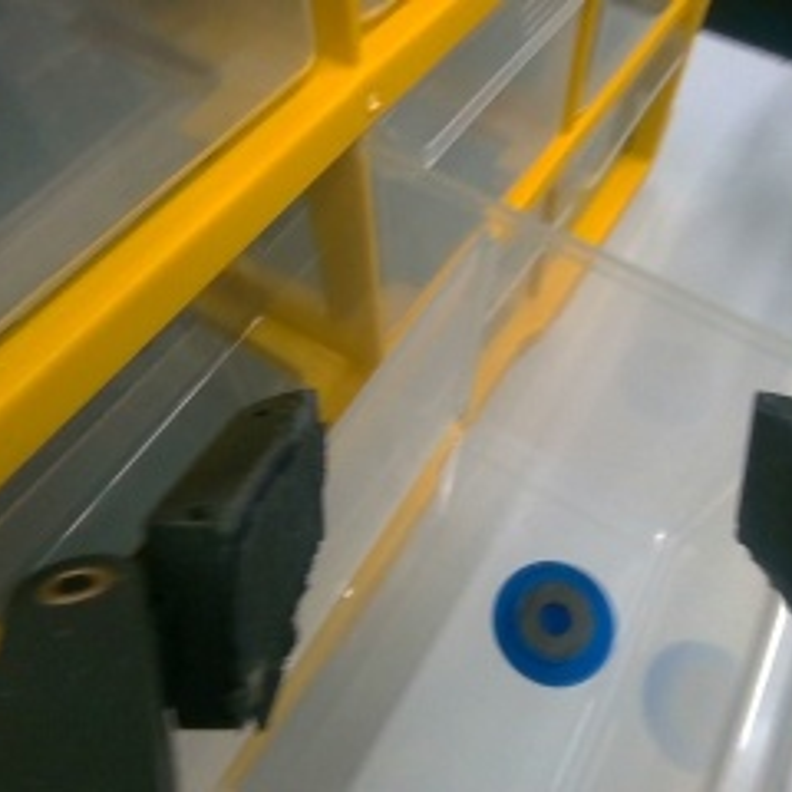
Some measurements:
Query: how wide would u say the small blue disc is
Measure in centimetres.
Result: 2.8 cm
